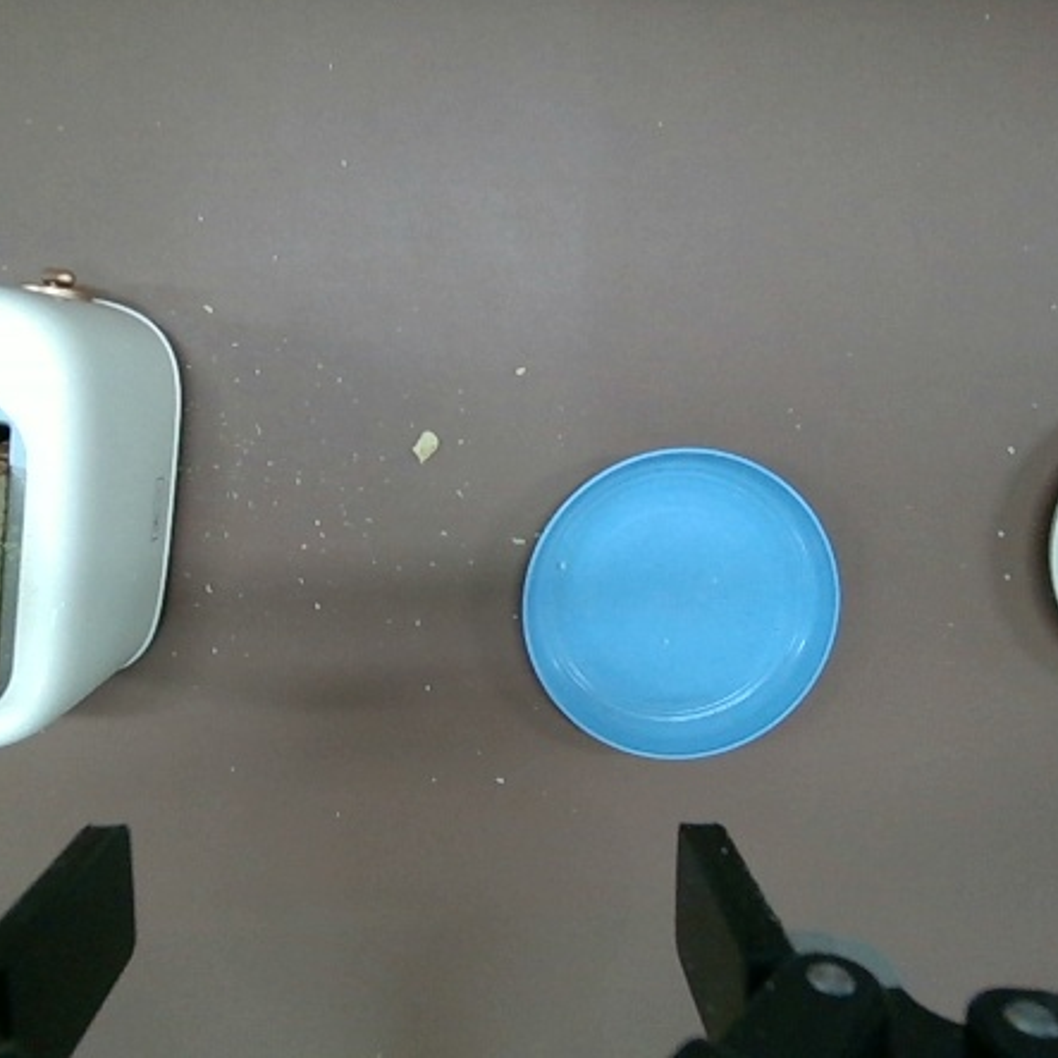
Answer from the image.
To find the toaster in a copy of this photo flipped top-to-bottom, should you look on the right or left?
Left

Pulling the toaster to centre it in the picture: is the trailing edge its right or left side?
Left

